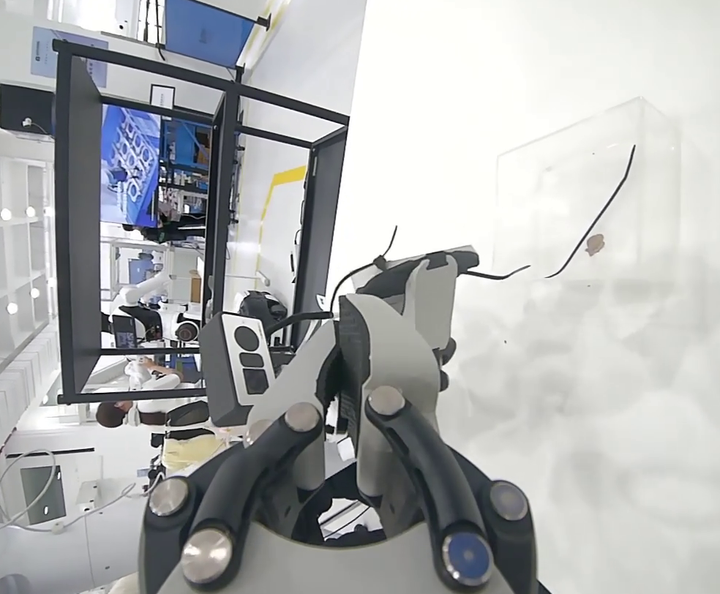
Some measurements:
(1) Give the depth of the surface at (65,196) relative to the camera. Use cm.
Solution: ~66.8 cm
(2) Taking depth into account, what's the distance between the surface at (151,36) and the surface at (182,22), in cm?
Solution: ~80.4 cm
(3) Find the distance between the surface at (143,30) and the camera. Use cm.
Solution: ~378.4 cm
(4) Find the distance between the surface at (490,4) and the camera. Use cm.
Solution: ~31.2 cm
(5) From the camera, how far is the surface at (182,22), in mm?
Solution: ~3327 mm
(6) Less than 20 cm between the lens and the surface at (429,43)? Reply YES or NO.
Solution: NO
